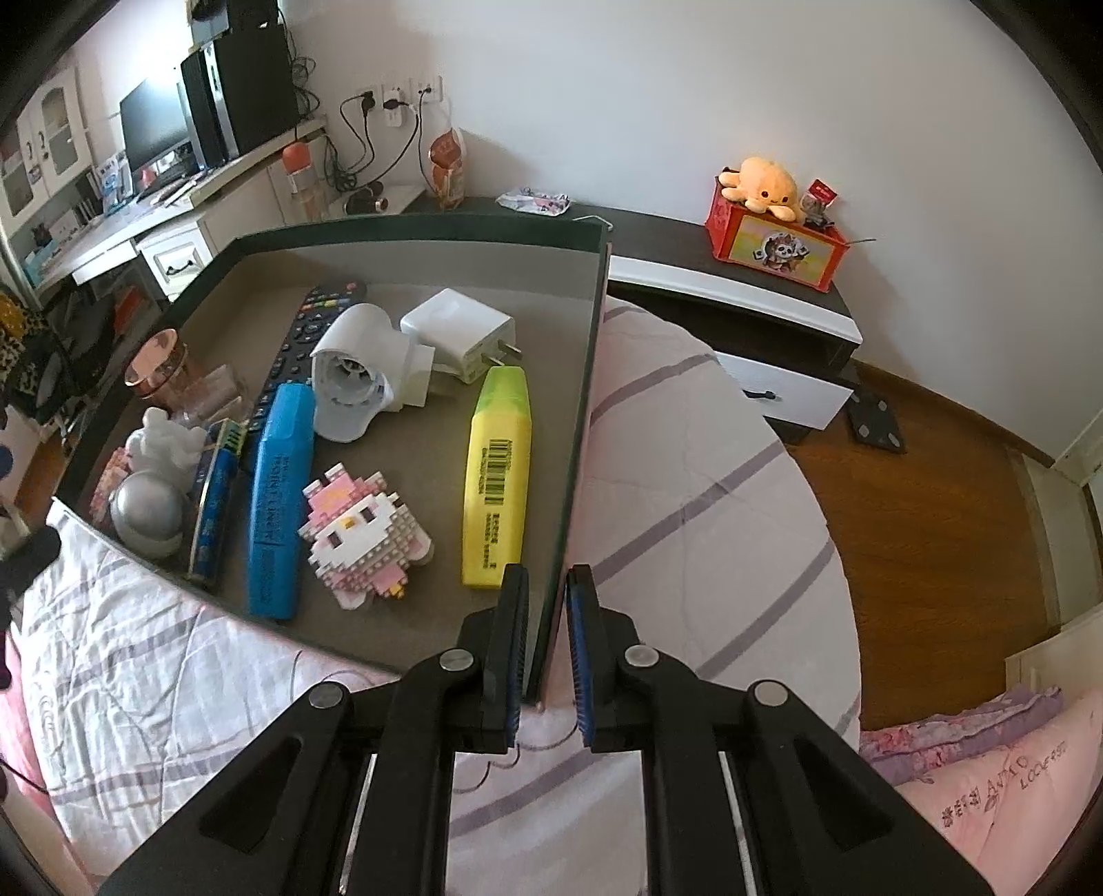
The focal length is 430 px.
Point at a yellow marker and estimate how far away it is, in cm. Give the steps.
Position in the image: (496, 486)
Edge pixels: (466, 474), (527, 479)
Span in pixels = sqrt((527 - 466)^2 + (479 - 474)^2) = 61 px
True span ≈ 2.5 cm
Distance from the camera = focal length * true span / span in pixels = 430 * 2.5 / 61 = 17.6 cm
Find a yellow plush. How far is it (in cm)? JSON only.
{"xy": [760, 185], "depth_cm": 68.2}
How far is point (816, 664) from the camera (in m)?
0.14
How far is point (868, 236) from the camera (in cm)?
81.5
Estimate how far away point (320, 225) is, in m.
0.22
